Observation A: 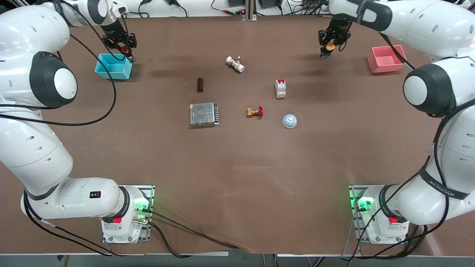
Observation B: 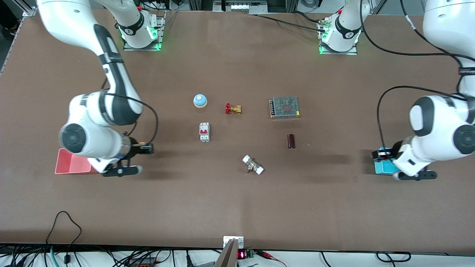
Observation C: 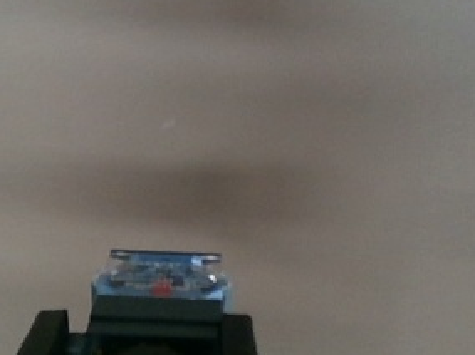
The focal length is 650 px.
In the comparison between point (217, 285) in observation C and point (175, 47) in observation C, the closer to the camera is point (217, 285) in observation C.
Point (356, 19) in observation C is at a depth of 10 inches.
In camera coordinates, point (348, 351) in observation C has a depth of 13 inches.
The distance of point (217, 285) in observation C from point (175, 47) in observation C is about 5 inches.
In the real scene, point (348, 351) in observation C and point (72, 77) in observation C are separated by 7 inches, point to point.
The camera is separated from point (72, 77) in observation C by 11 inches.
